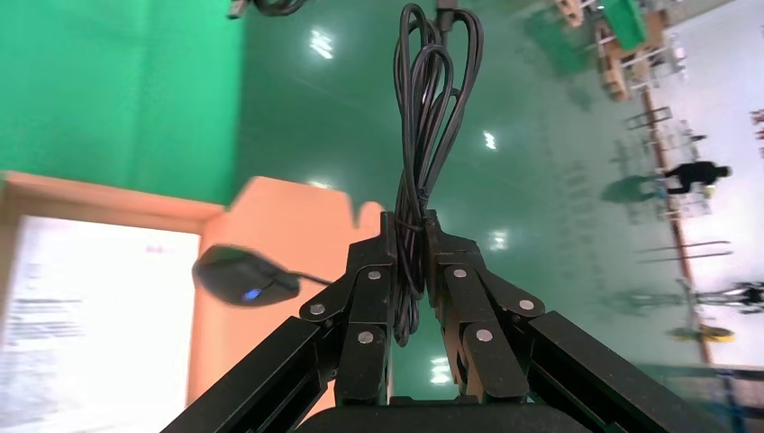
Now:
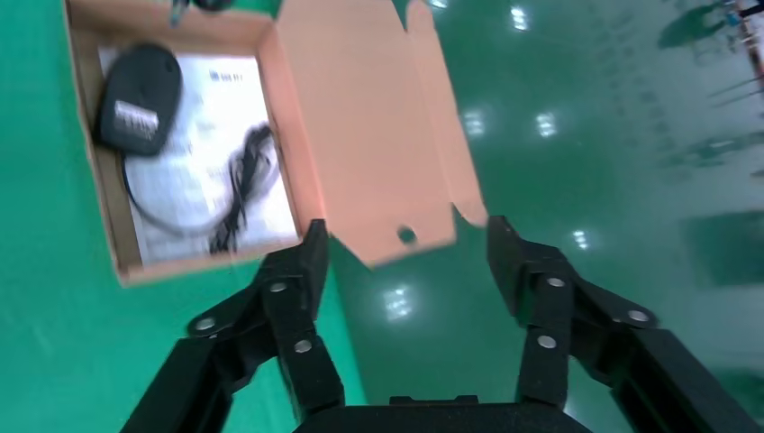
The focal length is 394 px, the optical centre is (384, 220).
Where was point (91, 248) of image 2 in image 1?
out of view
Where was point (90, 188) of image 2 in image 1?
out of view
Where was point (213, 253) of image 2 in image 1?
out of view
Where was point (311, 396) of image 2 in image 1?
on the gripper
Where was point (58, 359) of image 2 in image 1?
out of view
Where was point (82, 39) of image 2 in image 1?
out of view
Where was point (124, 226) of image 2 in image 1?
out of view
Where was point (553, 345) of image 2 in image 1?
on the gripper
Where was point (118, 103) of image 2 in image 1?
out of view
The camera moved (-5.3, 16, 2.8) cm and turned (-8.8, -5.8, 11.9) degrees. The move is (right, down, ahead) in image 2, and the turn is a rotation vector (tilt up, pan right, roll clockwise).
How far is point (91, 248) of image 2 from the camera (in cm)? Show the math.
Match in image 1: out of view, so can't triangulate
Depth by eye ≈ 33.1 cm
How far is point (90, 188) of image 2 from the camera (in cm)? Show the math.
Match in image 1: out of view, so can't triangulate
Depth by eye ≈ 33.8 cm
